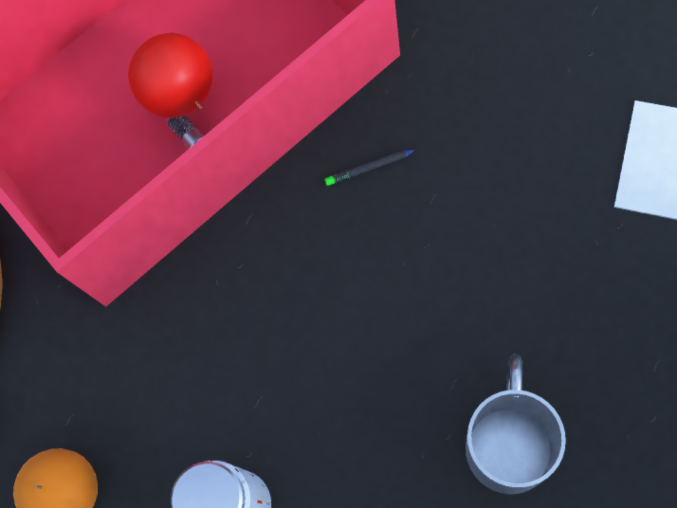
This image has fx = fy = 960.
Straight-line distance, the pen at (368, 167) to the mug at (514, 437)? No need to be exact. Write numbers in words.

Twenty-nine centimetres

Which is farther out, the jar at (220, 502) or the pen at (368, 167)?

The pen

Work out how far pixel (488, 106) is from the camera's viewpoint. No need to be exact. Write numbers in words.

Ninety-three centimetres

